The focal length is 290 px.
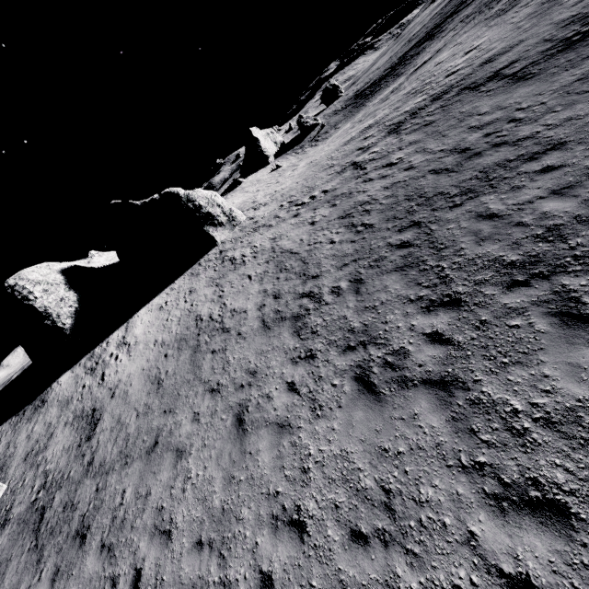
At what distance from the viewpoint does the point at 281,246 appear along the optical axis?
16875 millimetres

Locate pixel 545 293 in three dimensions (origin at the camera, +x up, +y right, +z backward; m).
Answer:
(0.03, 4.93, -5.79)

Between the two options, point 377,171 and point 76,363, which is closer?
point 377,171

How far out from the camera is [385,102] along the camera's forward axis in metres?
31.5

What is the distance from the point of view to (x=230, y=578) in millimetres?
5836

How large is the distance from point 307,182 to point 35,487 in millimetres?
23973

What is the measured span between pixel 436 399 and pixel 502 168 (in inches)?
310

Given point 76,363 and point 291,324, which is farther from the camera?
point 76,363

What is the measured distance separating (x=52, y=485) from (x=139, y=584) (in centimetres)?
862

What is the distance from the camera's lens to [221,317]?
1470 centimetres

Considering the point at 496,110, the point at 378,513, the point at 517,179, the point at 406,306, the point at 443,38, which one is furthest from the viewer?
the point at 443,38

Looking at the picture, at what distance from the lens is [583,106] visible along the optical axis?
28.4ft

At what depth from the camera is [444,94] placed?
679 inches

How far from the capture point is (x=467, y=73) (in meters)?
17.2

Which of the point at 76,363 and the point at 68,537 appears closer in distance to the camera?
the point at 68,537

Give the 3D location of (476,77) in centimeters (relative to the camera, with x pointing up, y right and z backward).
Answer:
(1157, 970, -1572)

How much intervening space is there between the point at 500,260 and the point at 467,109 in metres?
10.9

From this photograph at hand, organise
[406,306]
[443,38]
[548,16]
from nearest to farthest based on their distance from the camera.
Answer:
[406,306] → [548,16] → [443,38]

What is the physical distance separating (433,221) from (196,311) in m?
13.2

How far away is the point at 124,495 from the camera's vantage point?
9570 millimetres

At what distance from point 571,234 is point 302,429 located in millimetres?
7402

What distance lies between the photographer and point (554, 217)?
22.4 feet

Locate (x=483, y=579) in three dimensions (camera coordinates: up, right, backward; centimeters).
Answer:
(-367, 244, -380)
